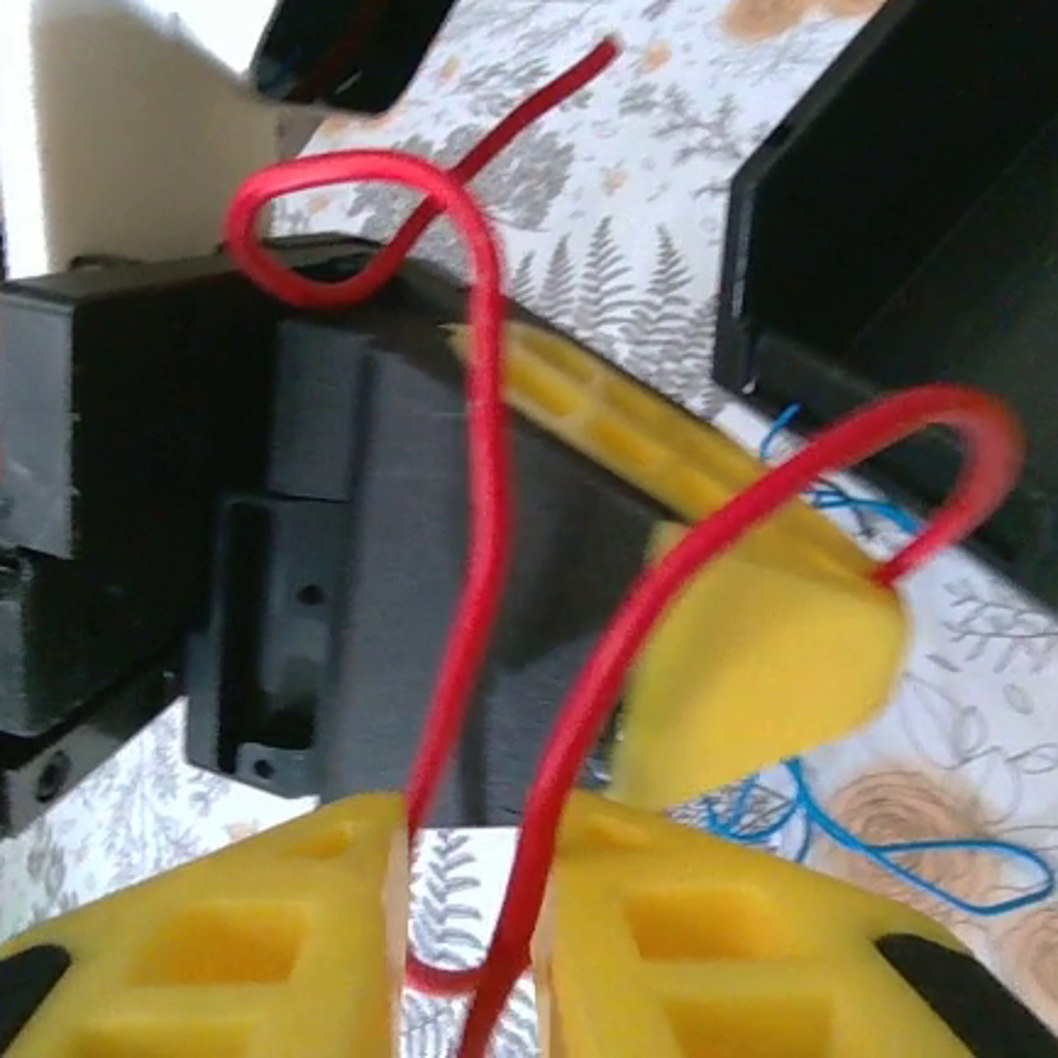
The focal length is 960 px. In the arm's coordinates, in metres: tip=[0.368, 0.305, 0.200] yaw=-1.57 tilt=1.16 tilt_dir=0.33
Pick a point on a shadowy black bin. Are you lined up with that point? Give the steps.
Shadowy black bin: pixel (988, 204)
Spot straight below the gripper: (947, 991)
Error right in the picture ≈ 0.075 m
Error up in the picture ≈ 0.203 m
Picture right, in the arm's axes = (cos(yaw), sin(yaw)) = (cos(-1.57), sin(-1.57)) = (0.001, -1.000)
Picture up, in the arm's axes = (-sin(yaw), cos(yaw)) = (1.000, 0.001)
Move = error right * picture right + error up * picture up = 0.075 * (0.001, -1.000) + 0.203 * (1.000, 0.001) = (0.203, -0.075) m
Goal = tip + move = (0.368, 0.305) + (0.203, -0.075) = (0.571, 0.230) m
Distance to move = sqrt(0.203^2 + (-0.075)^2) = 0.216 m
Lined up (within 0.02 m)? 0.216 >= 0.02, so no
